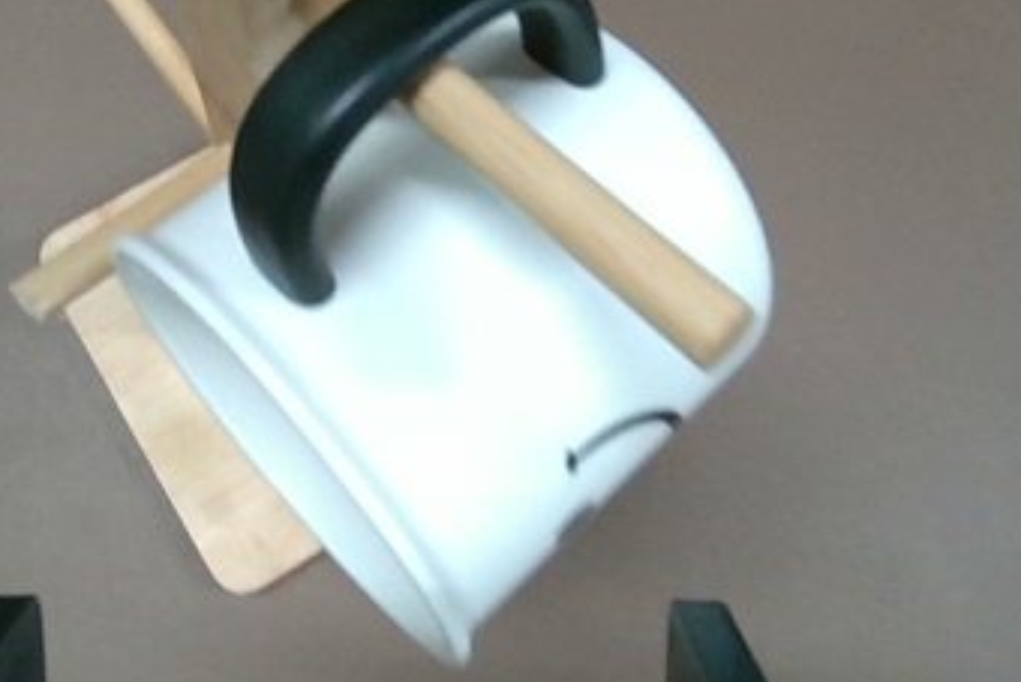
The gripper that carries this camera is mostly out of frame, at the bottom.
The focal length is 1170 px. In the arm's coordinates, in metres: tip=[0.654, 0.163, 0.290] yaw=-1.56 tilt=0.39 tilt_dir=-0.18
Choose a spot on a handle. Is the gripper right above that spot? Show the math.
Handle: at (385, 85)
Where the gripper would land: (347, 620)
Gap right in the picture ≈ 0.004 m
Gap up in the picture ≈ 0.074 m
Picture right, in the arm's axes = (cos(yaw), sin(yaw)) = (cos(-1.56), sin(-1.56)) = (0.011, -1.000)
Picture up, in the arm's axes = (-sin(yaw), cos(yaw)) = (1.000, 0.011)
Move = gap right × picture right + gap up × picture up = 0.004 × (0.011, -1.000) + 0.074 × (1.000, 0.011) = (0.074, -0.003) m
Target = tip + move = (0.654, 0.163) + (0.074, -0.003) = (0.728, 0.160) m
Length of the move = √(0.074² + (-0.003)²) = 0.074 m
Lined up (within 0.02 m)? 0.074 ≥ 0.02, so no
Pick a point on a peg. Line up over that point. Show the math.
Peg: at (584, 205)
Where the gripper would land: (347, 620)
Gap right in the picture ≈ 0.028 m
Gap up in the picture ≈ 0.056 m
Picture right, in the arm's axes = (cos(yaw), sin(yaw)) = (cos(-1.56), sin(-1.56)) = (0.011, -1.000)
Picture up, in the arm's axes = (-sin(yaw), cos(yaw)) = (1.000, 0.011)
Move = gap right × picture right + gap up × picture up = 0.028 × (0.011, -1.000) + 0.056 × (1.000, 0.011) = (0.056, -0.027) m
Target = tip + move = (0.654, 0.163) + (0.056, -0.027) = (0.710, 0.136) m
Length of the move = √(0.056² + (-0.027)²) = 0.062 m
Lined up already (within 0.02 m)? 0.062 ≥ 0.02, so no
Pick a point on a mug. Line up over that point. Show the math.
Mug: at (478, 353)
Where the gripper would land: (347, 620)
Gap right in the picture ≈ 0.019 m
Gap up in the picture ≈ 0.046 m
Picture right, in the arm's axes = (cos(yaw), sin(yaw)) = (cos(-1.56), sin(-1.56)) = (0.011, -1.000)
Picture up, in the arm's axes = (-sin(yaw), cos(yaw)) = (1.000, 0.011)
Move = gap right × picture right + gap up × picture up = 0.019 × (0.011, -1.000) + 0.046 × (1.000, 0.011) = (0.046, -0.018) m
Target = tip + move = (0.654, 0.163) + (0.046, -0.018) = (0.700, 0.145) m
Length of the move = √(0.046² + (-0.018)²) = 0.049 m
Lined up already (within 0.02 m)? 0.049 ≥ 0.02, so no
